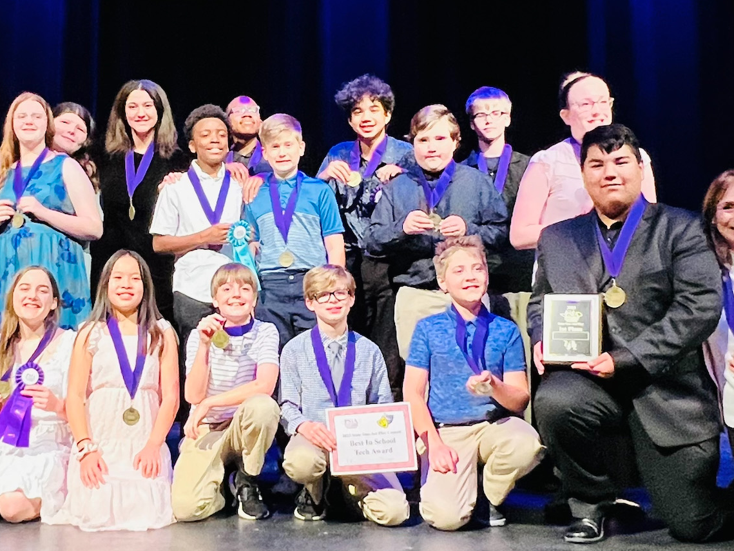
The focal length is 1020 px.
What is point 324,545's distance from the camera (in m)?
3.09

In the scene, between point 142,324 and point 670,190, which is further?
point 670,190

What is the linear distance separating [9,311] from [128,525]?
90 centimetres

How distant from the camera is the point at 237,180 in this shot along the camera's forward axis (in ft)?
13.7

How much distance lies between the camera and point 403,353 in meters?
4.11

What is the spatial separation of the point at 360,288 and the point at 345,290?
70cm

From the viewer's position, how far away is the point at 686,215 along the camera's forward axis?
10.9ft

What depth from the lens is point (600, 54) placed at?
21.6ft

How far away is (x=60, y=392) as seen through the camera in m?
3.54

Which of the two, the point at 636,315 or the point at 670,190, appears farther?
the point at 670,190

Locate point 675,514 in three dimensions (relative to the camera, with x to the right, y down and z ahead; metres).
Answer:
(0.92, 0.72, 3.22)

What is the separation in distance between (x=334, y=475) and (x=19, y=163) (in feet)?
6.03

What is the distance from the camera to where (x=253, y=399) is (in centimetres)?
350

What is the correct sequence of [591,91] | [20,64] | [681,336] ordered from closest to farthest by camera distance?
1. [681,336]
2. [591,91]
3. [20,64]

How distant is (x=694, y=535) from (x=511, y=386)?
0.69 meters

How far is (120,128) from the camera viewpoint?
4.49 m

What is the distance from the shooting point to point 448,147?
4119mm

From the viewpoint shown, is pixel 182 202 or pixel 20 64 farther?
pixel 20 64

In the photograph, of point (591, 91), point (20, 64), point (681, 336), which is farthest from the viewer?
point (20, 64)

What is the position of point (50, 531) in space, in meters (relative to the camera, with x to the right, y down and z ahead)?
(-1.03, 0.84, 3.21)

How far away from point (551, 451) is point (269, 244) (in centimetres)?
139

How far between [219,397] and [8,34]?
12.3 ft

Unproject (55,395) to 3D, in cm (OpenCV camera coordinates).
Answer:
(-111, 43, 351)
